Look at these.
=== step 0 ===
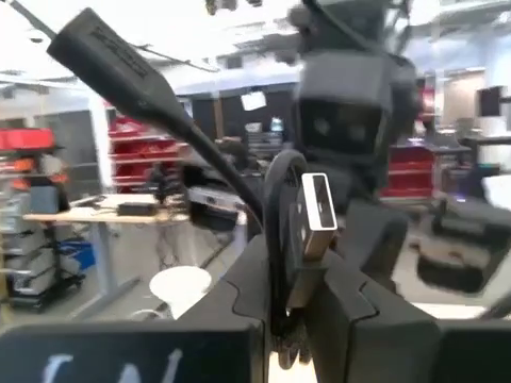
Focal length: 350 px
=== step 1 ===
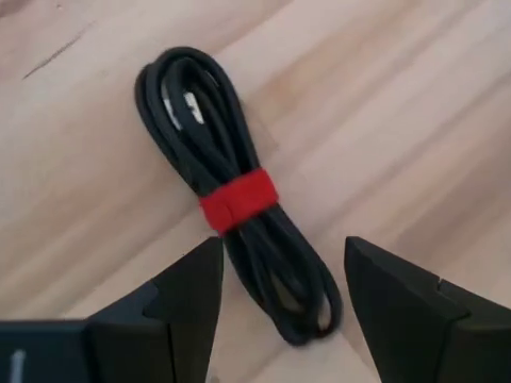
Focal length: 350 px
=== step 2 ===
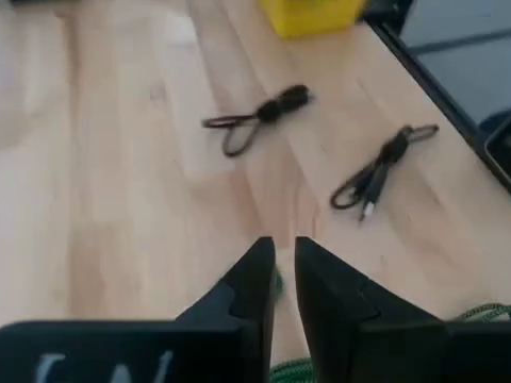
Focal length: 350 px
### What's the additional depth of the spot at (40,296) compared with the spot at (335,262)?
Looks like 0.15 metres.

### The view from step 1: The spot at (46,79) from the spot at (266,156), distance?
I'd say 0.10 metres.

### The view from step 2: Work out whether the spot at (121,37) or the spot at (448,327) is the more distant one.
It would be the spot at (121,37).

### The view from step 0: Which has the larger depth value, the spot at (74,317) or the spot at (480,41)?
The more distant is the spot at (480,41).

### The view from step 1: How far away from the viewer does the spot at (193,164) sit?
I'd estimate 0.13 metres.

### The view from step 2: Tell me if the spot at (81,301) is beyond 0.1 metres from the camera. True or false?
true

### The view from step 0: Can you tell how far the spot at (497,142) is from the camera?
Maybe 3.07 metres.

